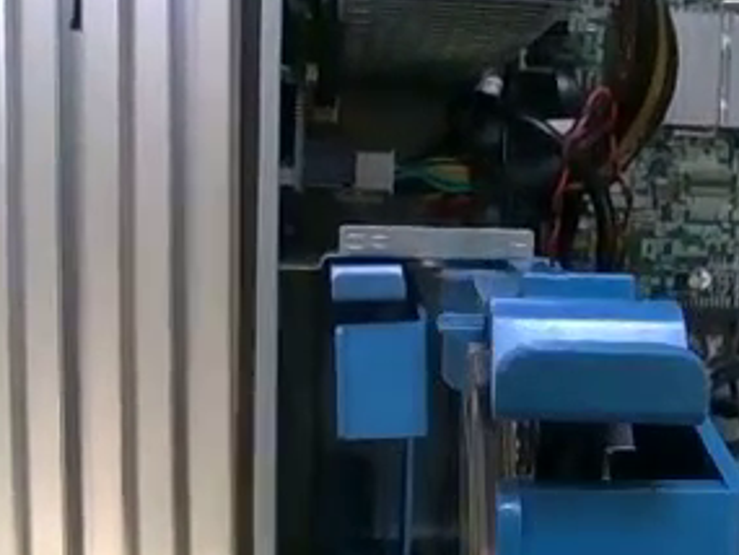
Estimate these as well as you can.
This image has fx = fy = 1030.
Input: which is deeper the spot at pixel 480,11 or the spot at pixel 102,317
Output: The spot at pixel 102,317 sits farther back.
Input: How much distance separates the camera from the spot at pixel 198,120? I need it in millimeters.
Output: 387 millimeters, roughly.
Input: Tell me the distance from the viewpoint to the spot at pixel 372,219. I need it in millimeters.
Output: Around 281 millimeters.
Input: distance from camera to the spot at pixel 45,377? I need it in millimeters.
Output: Around 386 millimeters.
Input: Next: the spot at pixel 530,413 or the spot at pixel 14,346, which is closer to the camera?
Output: The spot at pixel 530,413 is closest.
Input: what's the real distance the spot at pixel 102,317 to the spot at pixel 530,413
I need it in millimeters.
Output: ~319 millimeters
